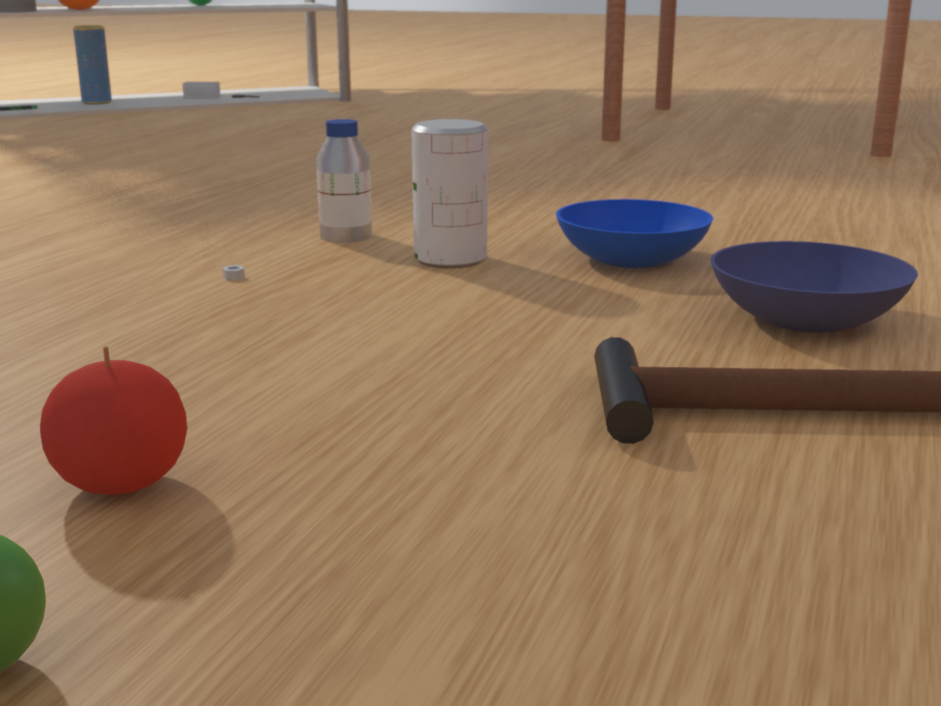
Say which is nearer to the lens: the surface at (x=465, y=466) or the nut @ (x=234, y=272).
the surface at (x=465, y=466)
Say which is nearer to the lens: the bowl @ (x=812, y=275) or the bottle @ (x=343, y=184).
the bowl
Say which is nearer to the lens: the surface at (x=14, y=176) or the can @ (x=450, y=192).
the can @ (x=450, y=192)
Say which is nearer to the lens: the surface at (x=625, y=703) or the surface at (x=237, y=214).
the surface at (x=625, y=703)
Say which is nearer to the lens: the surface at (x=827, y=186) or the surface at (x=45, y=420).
the surface at (x=45, y=420)
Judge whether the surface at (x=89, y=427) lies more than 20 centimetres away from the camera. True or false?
true
